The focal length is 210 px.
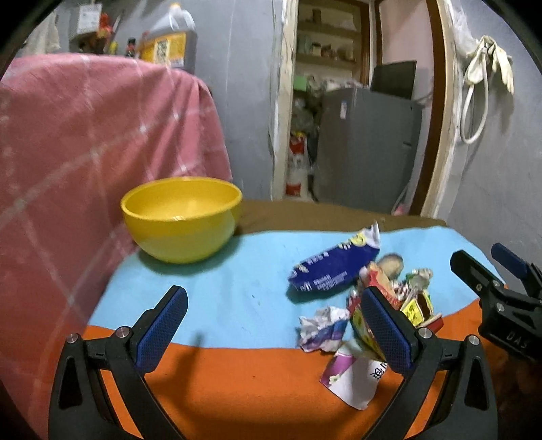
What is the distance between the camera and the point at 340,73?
147.5 cm

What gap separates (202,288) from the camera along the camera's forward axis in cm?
18.4

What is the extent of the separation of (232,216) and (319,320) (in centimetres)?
12.9

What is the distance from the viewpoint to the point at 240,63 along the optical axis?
1.584ft

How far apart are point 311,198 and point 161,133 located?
4.703ft

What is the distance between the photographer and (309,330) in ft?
0.441

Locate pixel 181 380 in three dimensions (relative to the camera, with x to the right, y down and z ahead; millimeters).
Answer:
(-62, 105, 104)

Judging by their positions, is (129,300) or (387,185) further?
(387,185)

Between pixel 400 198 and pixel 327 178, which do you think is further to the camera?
pixel 327 178

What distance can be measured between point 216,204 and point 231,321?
164mm

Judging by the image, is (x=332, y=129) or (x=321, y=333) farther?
(x=332, y=129)

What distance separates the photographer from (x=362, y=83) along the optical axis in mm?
1402

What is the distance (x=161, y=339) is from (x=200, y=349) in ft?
0.221

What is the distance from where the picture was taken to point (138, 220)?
0.154 metres

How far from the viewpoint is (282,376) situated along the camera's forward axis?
11.5cm

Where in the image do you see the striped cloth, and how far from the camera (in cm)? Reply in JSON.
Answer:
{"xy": [236, 298], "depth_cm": 17.9}

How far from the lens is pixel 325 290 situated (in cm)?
19.3

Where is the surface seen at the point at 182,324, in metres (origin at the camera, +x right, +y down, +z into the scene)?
(-0.074, 0.079, 0.146)
